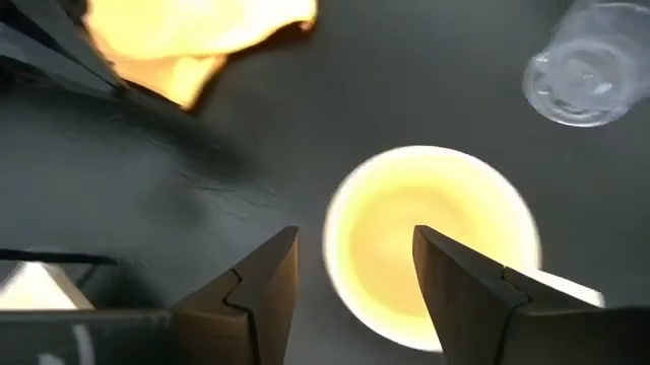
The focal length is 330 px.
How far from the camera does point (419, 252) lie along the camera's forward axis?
0.099 meters

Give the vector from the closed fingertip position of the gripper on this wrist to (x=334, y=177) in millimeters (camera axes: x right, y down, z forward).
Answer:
(-5, -25, 123)

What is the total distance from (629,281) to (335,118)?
0.204 m

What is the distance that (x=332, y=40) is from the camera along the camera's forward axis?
0.259 metres

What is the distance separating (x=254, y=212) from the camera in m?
0.236

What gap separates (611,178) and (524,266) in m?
0.124

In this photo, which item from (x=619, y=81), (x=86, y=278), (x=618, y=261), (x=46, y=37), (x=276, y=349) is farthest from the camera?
(x=86, y=278)

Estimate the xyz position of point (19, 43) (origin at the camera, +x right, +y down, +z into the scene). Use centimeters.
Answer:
(-13.6, -6.3, 14.4)

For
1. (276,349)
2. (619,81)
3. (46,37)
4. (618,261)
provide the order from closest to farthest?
(276,349)
(46,37)
(618,261)
(619,81)

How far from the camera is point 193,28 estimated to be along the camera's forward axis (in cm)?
24.9

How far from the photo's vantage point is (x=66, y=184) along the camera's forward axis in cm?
26.4

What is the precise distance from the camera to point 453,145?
22.3 centimetres

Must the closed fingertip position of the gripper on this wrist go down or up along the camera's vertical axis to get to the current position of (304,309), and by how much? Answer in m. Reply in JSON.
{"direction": "down", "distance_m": 0.062}

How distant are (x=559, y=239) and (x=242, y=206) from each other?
20.7 cm

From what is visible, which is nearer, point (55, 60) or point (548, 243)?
point (55, 60)

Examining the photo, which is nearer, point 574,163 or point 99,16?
point 574,163

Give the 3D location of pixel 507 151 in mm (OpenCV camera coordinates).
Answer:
(119, -23, 216)

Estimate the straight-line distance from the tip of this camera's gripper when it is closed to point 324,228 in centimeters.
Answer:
11.7

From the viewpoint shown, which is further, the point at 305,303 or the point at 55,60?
the point at 305,303

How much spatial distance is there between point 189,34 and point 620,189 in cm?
31.2

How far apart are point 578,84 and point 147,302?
1.086 ft

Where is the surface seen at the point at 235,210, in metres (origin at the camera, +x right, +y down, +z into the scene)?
(-0.067, 0.018, 0.238)

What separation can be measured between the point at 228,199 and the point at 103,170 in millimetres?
111

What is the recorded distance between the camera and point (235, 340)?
0.170ft

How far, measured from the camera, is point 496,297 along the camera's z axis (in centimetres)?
6.3

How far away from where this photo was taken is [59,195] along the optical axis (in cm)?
26.2

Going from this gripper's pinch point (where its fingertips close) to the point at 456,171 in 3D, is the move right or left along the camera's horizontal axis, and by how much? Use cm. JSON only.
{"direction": "right", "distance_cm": 4.7}
